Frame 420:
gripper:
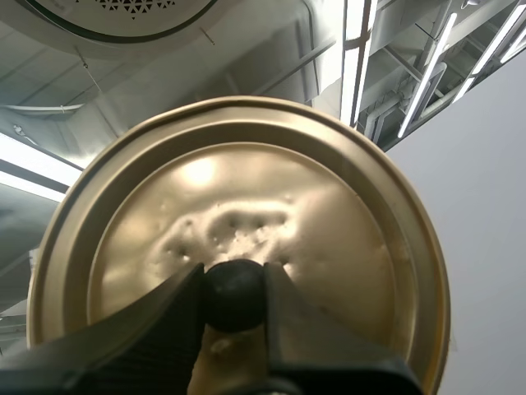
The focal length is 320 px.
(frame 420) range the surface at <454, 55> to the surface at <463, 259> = 121.3 in.
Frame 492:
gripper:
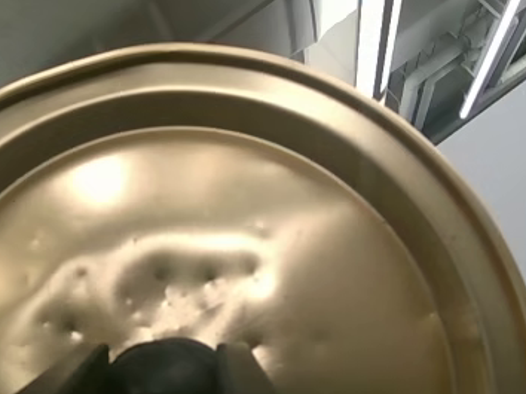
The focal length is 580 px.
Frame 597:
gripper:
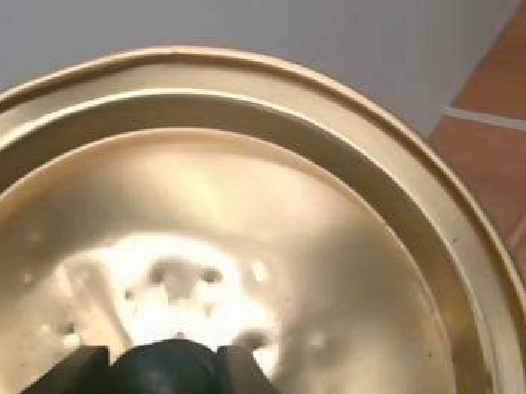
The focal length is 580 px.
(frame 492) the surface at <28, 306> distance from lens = 5.4 in.
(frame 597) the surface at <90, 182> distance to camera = 5.7 in.
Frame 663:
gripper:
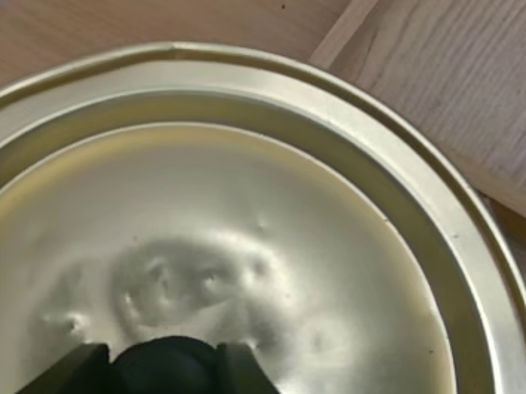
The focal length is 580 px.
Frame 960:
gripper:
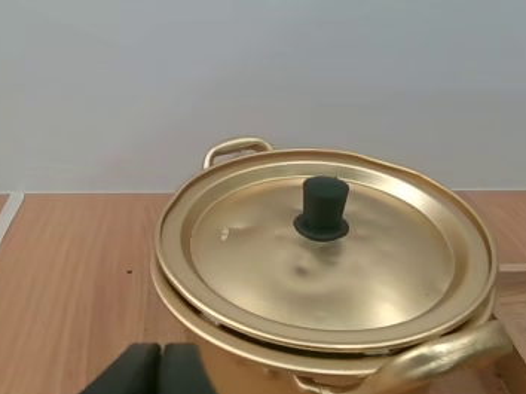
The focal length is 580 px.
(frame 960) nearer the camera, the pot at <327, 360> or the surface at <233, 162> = The pot at <327, 360>.
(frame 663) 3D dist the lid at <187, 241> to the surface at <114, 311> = 1.0 in.
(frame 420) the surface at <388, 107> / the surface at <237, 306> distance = 134.1 in.
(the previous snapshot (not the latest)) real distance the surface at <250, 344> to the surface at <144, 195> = 1.8 in.
